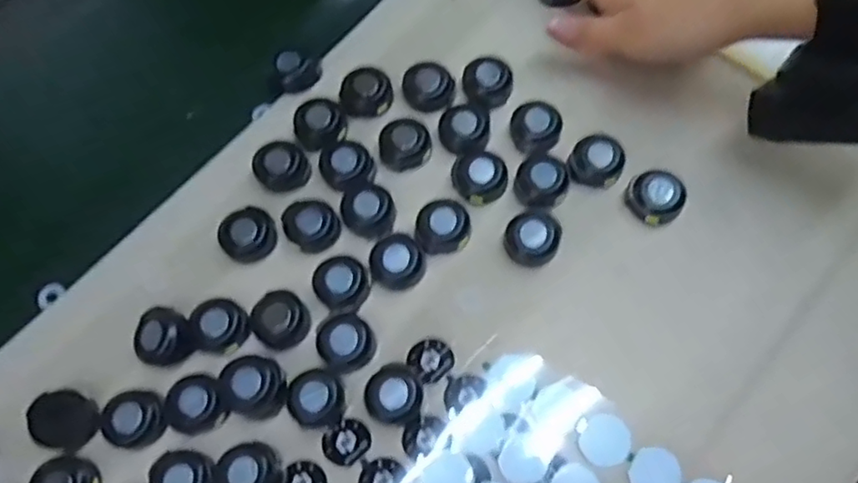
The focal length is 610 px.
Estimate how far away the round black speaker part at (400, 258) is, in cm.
33.0
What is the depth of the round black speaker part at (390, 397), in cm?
30.6
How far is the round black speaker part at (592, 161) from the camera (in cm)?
34.6
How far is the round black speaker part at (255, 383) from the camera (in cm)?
30.2
